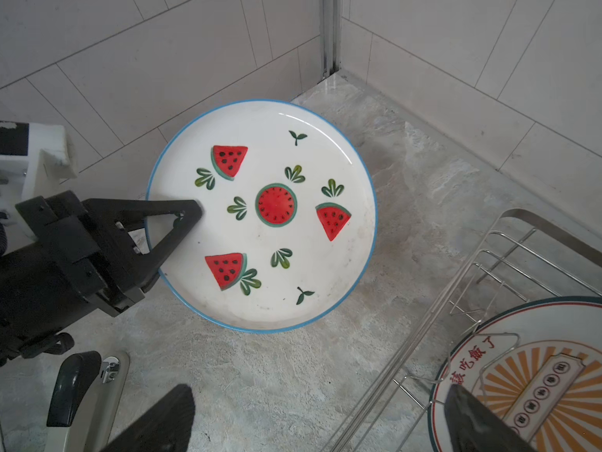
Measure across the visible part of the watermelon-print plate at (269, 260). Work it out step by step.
Real size: about 20.5 cm
Opposite edges: (242, 101), (286, 329)
Size in pixels = sqrt((286 - 242)^2 + (329 - 101)^2) = 232 px
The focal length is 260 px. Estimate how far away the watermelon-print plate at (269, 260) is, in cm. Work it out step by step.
Distance = focal length * real size / size in pixels = 260 * 20.5 / 232 = 23.0 cm
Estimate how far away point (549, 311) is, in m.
0.246
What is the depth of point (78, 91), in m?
0.357
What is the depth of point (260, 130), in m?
0.259
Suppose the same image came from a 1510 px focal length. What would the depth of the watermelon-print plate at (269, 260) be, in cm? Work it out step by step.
Distance = focal length * real size / size in pixels = 1510 * 20.5 / 232 = 133.4 cm
